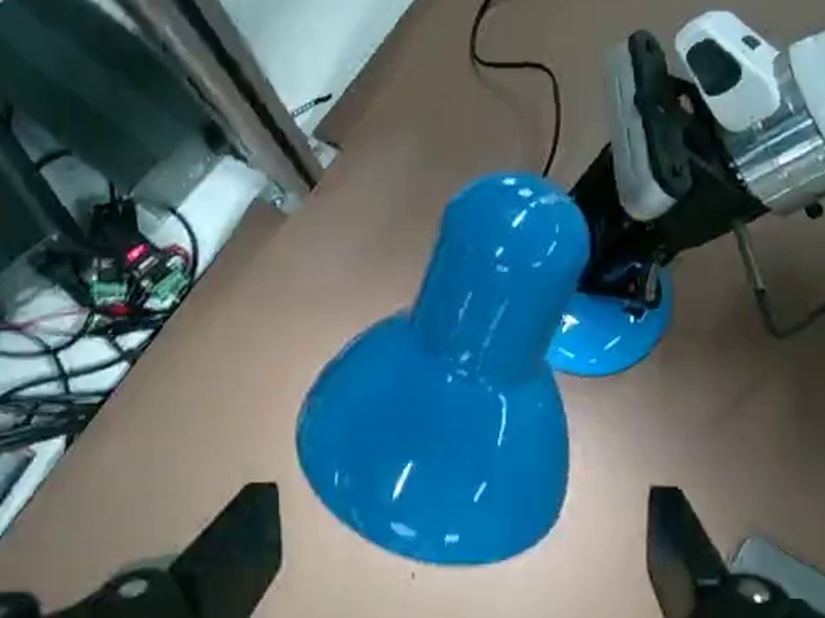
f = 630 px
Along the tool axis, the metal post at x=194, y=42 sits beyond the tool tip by 0.23m.
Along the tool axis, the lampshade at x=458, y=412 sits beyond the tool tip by 0.06m.
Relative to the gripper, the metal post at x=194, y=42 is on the left.
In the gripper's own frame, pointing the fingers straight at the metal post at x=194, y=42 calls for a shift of 0.18m left and 0.17m up.
